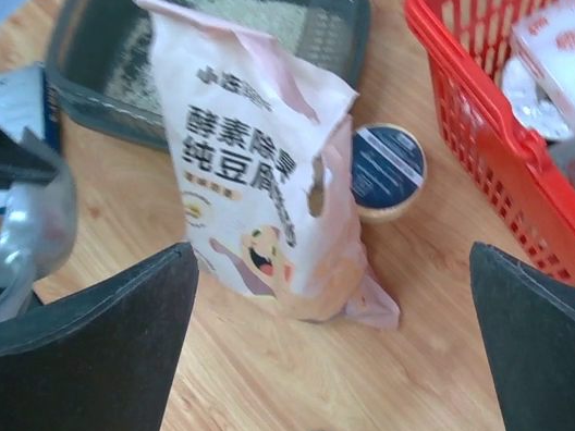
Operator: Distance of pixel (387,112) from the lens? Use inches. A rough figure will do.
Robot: It's roughly 22 in from the lens.
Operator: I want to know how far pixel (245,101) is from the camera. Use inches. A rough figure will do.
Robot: Pixel (245,101) sits about 14 in away.
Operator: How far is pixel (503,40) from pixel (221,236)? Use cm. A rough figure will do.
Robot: Estimated: 32 cm.
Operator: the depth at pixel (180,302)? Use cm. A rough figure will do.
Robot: 14 cm or so.
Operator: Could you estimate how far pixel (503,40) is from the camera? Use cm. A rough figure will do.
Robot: Roughly 42 cm from the viewpoint.
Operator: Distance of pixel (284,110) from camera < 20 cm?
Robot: No.
